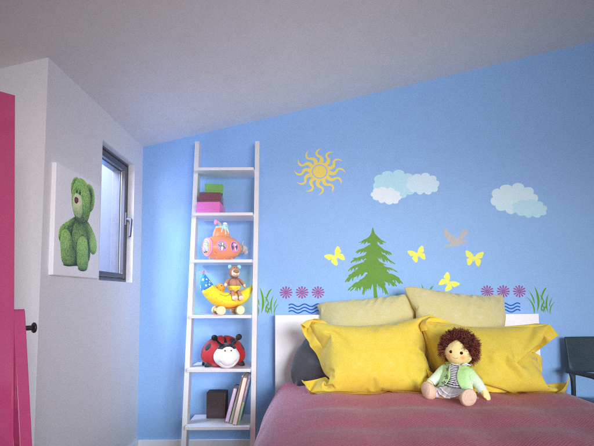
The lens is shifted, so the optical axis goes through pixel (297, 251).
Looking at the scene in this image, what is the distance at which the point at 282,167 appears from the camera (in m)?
3.18

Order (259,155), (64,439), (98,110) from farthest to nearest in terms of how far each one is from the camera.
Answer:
(259,155) → (98,110) → (64,439)

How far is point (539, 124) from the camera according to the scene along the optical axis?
3191 mm

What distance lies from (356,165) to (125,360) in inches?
69.6

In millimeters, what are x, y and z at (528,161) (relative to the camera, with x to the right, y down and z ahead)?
(1432, -556, 3173)

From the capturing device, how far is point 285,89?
2836 mm

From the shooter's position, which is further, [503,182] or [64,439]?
[503,182]

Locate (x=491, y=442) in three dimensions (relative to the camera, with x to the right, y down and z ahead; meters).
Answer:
(0.60, 0.59, 1.60)

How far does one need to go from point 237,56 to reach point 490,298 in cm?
187

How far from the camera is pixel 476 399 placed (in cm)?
221

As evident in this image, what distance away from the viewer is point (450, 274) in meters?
3.11

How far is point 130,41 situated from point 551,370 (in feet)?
9.37

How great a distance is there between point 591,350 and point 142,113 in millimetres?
2866

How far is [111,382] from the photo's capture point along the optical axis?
8.62 feet

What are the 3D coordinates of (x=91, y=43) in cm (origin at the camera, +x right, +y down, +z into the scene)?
(-78, -79, 196)

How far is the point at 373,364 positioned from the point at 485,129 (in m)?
1.72

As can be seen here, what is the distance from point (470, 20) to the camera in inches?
99.8

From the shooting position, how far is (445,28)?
255cm

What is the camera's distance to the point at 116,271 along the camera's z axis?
288 cm

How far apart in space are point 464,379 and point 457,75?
6.39 ft

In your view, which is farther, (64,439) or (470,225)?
(470,225)

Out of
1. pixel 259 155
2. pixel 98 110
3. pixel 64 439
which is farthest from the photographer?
pixel 259 155
